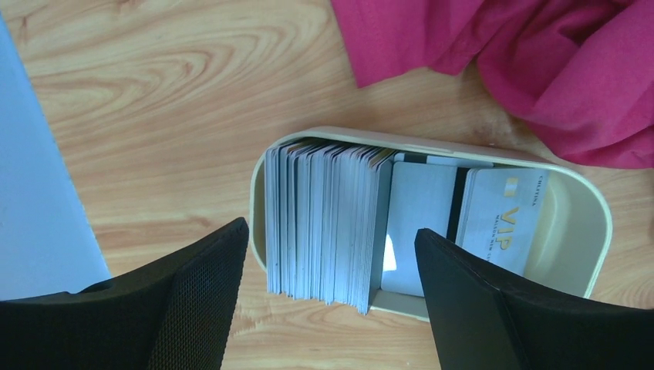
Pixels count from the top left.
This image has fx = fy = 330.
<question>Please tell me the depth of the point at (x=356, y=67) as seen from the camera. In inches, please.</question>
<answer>7.9 inches or so.</answer>
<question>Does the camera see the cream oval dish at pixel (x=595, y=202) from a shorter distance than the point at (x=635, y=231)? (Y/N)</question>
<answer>Y</answer>
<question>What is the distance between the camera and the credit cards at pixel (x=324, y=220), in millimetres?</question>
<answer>Its depth is about 175 millimetres.</answer>
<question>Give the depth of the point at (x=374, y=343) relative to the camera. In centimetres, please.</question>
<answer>Estimated at 26.0 centimetres.</answer>
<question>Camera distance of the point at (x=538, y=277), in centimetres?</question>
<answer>Somewhere near 20.3 centimetres.</answer>
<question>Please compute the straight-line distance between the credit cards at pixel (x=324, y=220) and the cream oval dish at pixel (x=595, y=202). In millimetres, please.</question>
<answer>My estimate is 133 millimetres.</answer>
